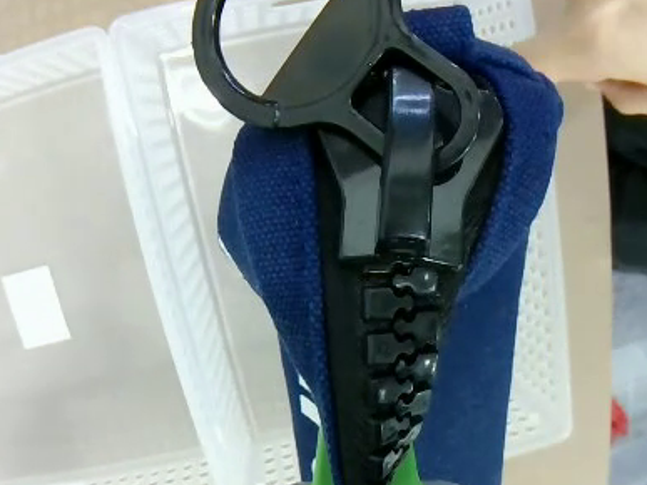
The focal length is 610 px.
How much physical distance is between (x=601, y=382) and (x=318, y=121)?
407 millimetres

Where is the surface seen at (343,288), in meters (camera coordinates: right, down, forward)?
(0.003, 0.007, 0.095)

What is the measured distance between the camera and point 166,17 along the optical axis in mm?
273

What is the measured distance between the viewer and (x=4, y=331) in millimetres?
362

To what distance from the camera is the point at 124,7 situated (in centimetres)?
33.0

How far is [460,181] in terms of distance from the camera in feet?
0.31

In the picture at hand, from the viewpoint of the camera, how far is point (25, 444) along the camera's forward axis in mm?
379

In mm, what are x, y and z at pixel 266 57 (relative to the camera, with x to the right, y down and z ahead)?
(-34, -108, 344)

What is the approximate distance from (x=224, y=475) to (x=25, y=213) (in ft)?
0.66

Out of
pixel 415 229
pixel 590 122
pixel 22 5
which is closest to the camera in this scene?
pixel 415 229

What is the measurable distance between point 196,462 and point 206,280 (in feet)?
0.42

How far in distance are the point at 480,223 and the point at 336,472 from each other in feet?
0.16

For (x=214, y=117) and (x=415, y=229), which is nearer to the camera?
(x=415, y=229)

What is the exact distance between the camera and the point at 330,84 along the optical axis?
0.309ft

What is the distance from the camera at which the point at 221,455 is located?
32.5 cm

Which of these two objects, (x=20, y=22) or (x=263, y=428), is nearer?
(x=20, y=22)

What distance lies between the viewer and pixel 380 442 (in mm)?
99
